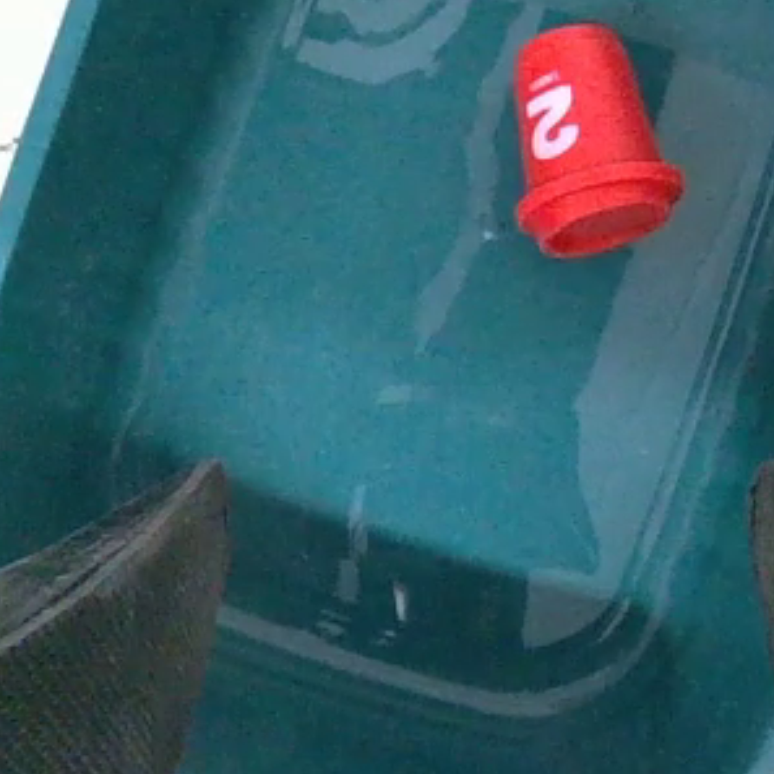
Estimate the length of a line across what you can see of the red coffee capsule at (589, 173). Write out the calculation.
Actual span ≈ 4.9 cm
Edges: (530, 42), (622, 246)
Apparent span = sqrt((622 - 530)^2 + (246 - 42)^2) = 224 px
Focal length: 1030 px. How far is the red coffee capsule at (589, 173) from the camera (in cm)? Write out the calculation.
Distance = focal length * actual span / apparent span = 1030 * 4.9 / 224 = 22.5 cm
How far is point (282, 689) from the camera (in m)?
0.228
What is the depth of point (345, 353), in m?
0.241
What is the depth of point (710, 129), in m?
0.244
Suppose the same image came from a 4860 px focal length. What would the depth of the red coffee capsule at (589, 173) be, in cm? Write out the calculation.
Distance = focal length * actual span / apparent span = 4860 * 4.9 / 224 = 106.3 cm
